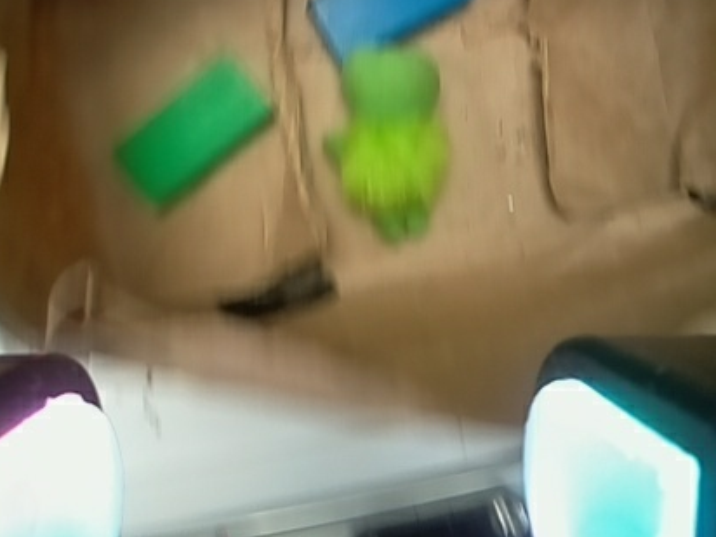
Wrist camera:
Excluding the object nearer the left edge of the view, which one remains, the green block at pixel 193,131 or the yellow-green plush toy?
The yellow-green plush toy
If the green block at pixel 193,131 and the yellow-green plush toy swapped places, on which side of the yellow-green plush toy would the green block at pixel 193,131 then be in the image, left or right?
Right
